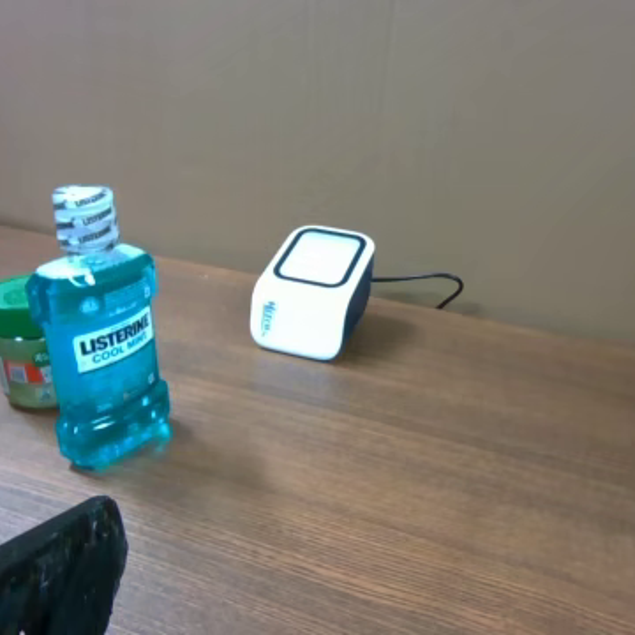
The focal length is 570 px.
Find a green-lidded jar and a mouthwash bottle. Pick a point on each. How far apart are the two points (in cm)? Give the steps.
Green-lidded jar: pixel (20, 350), depth ~ 39.0 cm
Mouthwash bottle: pixel (90, 290), depth ~ 32.4 cm
Offset across the image ~ 9.3 cm
Depth offset = 39.0 - 32.4 = 6.6 cm
Straight-line distance = sqrt(offset across the image**2 + depth offset**2) = sqrt(9.3**2 + 6.6**2) = 11.4 cm
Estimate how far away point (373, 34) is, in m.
0.579
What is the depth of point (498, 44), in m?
0.552
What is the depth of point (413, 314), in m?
0.634
